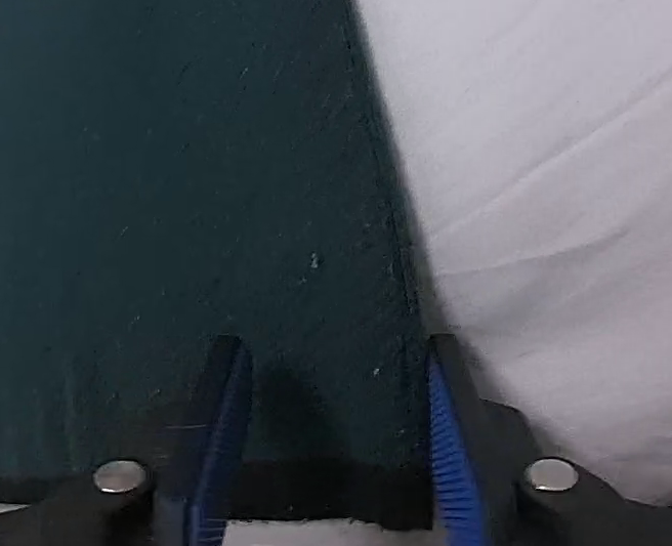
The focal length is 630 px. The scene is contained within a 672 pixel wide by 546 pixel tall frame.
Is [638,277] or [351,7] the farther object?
[351,7]

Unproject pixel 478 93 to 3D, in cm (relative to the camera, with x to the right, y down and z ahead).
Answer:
(3.2, -4.0, 13.5)

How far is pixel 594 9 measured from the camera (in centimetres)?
12.0

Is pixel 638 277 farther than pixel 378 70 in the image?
No

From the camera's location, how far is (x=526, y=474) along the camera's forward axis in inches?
3.18

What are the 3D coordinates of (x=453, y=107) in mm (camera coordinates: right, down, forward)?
(27, -37, 139)

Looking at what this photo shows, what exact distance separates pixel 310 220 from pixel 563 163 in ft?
0.208

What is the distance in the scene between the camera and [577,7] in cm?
12.3

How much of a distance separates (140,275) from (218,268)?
0.117 ft

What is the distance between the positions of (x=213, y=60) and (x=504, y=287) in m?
0.117

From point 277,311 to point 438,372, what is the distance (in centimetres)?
5.8

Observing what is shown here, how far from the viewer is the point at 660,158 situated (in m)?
0.110

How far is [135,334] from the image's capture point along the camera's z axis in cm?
19.0

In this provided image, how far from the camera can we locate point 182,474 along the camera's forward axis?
84 millimetres

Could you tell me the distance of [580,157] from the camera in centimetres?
11.9

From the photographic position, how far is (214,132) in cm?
18.2

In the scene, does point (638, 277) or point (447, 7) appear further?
point (447, 7)

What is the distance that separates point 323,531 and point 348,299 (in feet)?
0.190

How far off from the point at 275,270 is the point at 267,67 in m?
0.060

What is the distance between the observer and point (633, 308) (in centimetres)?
11.1

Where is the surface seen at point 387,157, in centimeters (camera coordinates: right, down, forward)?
(1.2, -2.7, 14.7)
